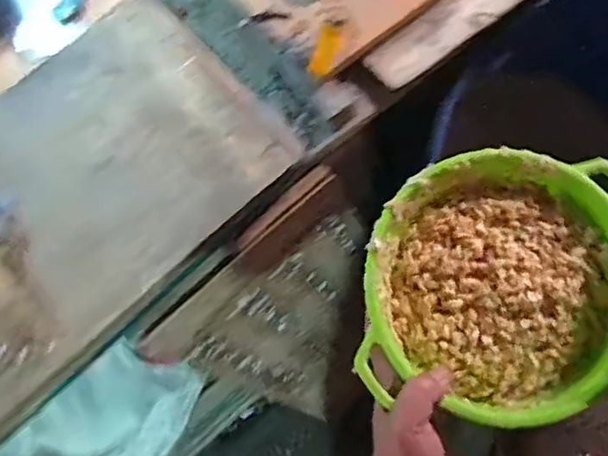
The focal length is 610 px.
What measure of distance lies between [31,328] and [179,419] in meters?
0.71

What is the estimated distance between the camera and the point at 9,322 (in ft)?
2.26

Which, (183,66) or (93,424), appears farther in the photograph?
(93,424)

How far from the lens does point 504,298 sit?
0.47 meters

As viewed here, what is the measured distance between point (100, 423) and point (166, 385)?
133mm

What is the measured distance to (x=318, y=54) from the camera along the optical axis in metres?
0.73

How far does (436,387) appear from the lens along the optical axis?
411mm

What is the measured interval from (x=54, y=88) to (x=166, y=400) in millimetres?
736

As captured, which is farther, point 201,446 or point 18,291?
point 201,446

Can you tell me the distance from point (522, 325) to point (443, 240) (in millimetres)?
94

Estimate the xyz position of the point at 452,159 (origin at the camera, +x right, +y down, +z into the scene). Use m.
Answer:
(0.120, -0.056, 0.475)

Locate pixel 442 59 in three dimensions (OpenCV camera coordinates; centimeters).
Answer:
(17.2, -20.8, 72.5)

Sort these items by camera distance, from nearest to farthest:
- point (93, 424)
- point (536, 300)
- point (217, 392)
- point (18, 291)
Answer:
point (536, 300) → point (18, 291) → point (93, 424) → point (217, 392)

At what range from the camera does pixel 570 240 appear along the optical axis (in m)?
0.47

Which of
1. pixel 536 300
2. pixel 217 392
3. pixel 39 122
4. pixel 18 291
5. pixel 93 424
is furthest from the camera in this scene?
pixel 217 392

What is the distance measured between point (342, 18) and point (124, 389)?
81.8 centimetres

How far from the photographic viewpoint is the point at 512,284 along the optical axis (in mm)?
463

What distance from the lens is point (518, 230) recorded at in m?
0.48

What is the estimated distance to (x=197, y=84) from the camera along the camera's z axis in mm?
745

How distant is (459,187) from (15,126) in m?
0.54

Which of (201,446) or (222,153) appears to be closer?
(222,153)

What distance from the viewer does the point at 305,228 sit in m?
0.85

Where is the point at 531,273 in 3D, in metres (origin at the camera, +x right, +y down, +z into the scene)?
(0.180, 0.036, 0.461)
